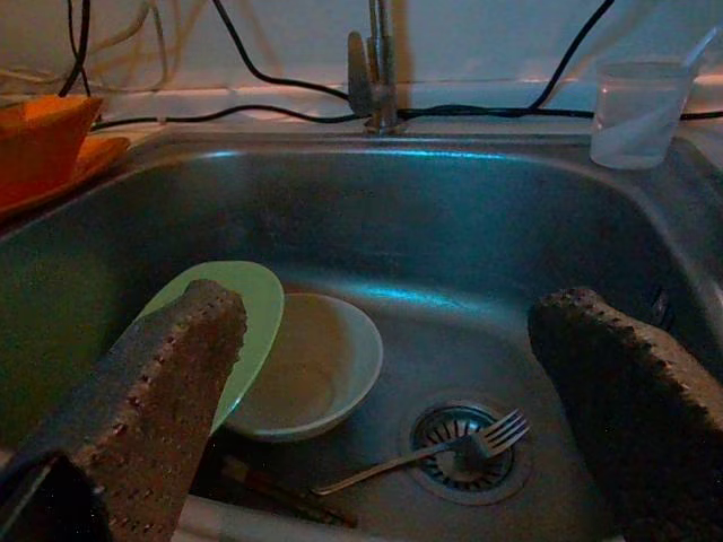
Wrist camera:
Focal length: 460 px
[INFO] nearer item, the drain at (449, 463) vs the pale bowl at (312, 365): The drain
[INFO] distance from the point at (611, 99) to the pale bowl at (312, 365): 32.0 centimeters
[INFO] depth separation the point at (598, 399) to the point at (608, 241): 24.0 centimeters
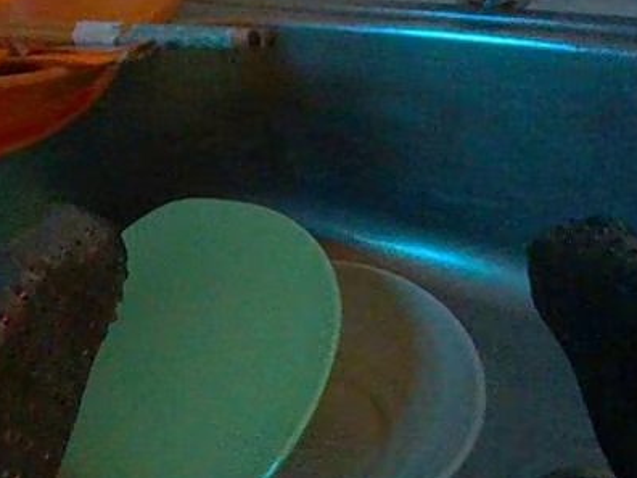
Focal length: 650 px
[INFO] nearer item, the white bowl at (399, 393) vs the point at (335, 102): The white bowl at (399, 393)
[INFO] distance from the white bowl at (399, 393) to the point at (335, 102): 18.5 centimeters
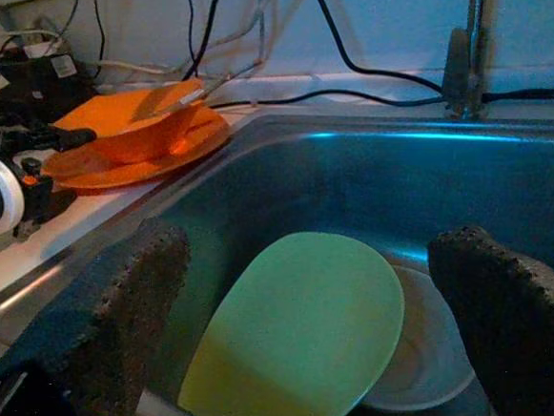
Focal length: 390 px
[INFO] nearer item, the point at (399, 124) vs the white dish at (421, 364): The white dish at (421, 364)
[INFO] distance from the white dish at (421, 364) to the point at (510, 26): 34.7 centimeters
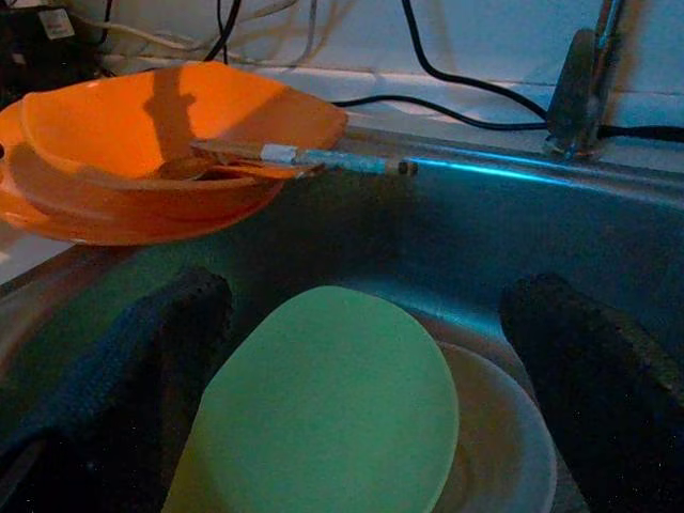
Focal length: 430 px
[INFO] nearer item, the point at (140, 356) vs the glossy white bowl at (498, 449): The point at (140, 356)
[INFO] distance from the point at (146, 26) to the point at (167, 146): 34.3 centimeters
